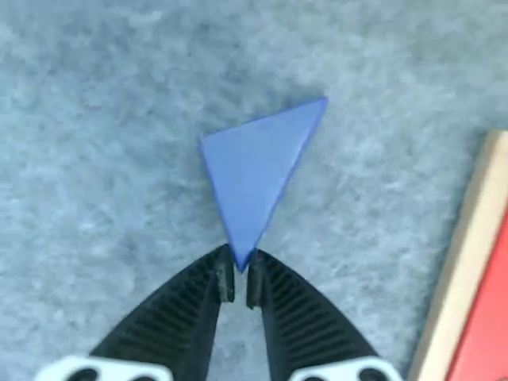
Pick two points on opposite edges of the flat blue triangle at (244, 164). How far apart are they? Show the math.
True span ≈ 3.3 cm
Edge pixels: (200, 142), (285, 185)
Span in the image = √((285 - 200)² + (185 - 142)²) = 95 px
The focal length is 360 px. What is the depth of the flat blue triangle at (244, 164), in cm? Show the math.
Depth = focal length × true span / span in the image = 360 × 3.3 / 95 = 12.5 cm
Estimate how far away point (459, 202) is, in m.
0.133
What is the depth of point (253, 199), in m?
0.121
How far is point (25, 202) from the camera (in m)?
0.143
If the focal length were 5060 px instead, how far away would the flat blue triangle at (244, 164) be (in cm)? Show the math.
Depth = focal length × true span / span in the image = 5060 × 3.3 / 95 = 175.8 cm
